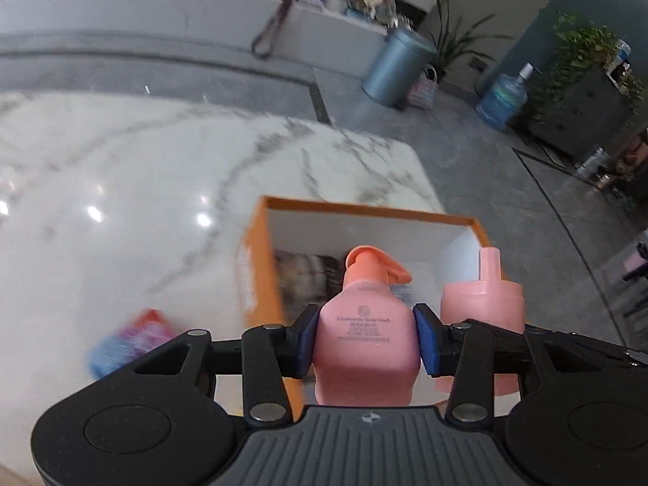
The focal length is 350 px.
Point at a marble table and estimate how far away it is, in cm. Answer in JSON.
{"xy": [115, 198], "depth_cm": 33.8}
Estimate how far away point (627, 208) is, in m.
3.808
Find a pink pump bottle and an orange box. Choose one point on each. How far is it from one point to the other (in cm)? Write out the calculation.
Pink pump bottle: at (367, 351), depth ~ 12.3 cm
Orange box: at (258, 272), depth ~ 29.4 cm
Gap across the image ~ 9.9 cm
Depth gap = 29.4 - 12.3 = 17.1 cm
Total distance = sqrt(gap across the image**2 + depth gap**2) = sqrt(9.9**2 + 17.1**2) = 19.8 cm
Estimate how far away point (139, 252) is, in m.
0.321
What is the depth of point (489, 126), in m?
2.481
